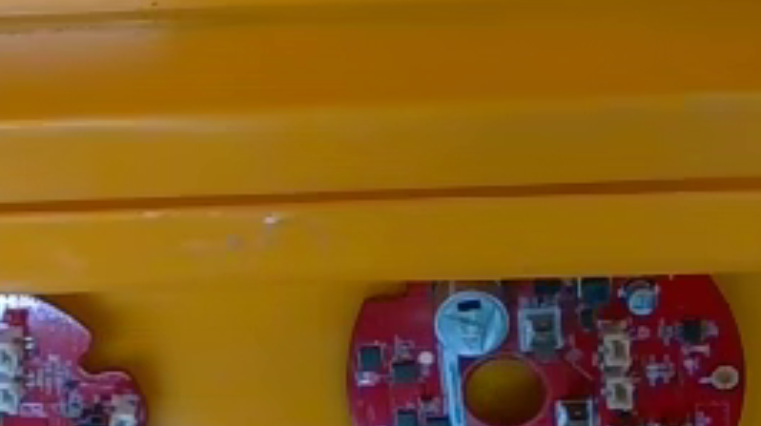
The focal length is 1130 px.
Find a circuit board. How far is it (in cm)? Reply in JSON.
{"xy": [456, 410], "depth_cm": 27.0}
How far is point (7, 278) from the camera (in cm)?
19.5
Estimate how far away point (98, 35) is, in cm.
23.5
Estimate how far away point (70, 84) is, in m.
0.202
